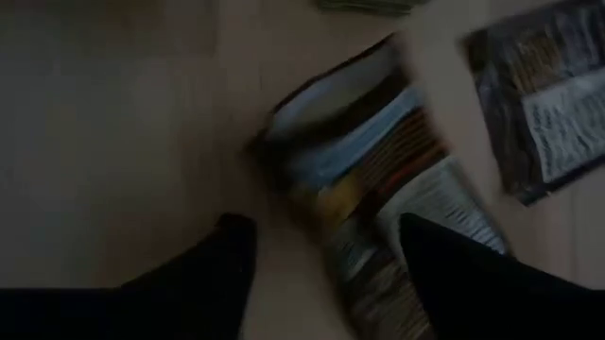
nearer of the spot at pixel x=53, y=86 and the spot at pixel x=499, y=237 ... The spot at pixel x=53, y=86
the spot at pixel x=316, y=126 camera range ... 112 mm
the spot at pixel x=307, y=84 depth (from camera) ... 112 mm
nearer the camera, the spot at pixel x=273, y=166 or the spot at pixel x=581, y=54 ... The spot at pixel x=273, y=166
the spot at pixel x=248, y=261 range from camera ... 92 mm
